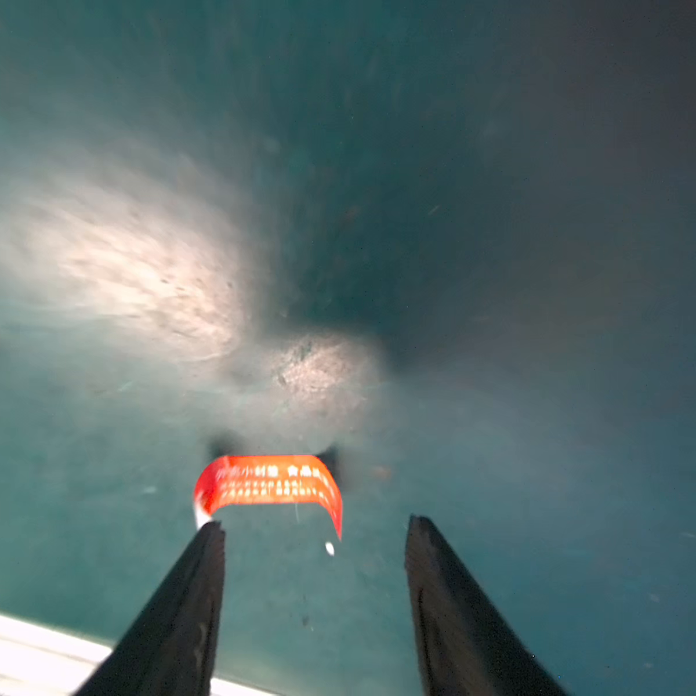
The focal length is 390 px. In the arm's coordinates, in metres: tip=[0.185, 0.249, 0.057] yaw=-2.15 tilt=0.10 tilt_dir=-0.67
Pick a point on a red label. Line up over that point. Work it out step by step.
Red label: at (269, 484)
Going straight down, the gripper lands at: (309, 437)
Gap right in the image ~ -0.014 m
Gap up in the image ~ -0.019 m
Image right, in the arm's axes = (cos(yaw), sin(yaw)) = (cos(-2.15), sin(-2.15)) = (-0.547, -0.837)
Image up, in the arm's axes = (-sin(yaw), cos(yaw)) = (0.837, -0.547)
Move = gap right * image right + gap up * image up = -0.014 * (-0.547, -0.837) + (-0.019) * (0.837, -0.547) = (-0.008, 0.022) m
Goal = tip + move = (0.185, 0.249) + (-0.008, 0.022) = (0.177, 0.271) m
Length of the move = sqrt((-0.008)**2 + 0.022**2) = 0.023 m
Lined up before the move (within 0.02 m)? 0.023 >= 0.02, so no
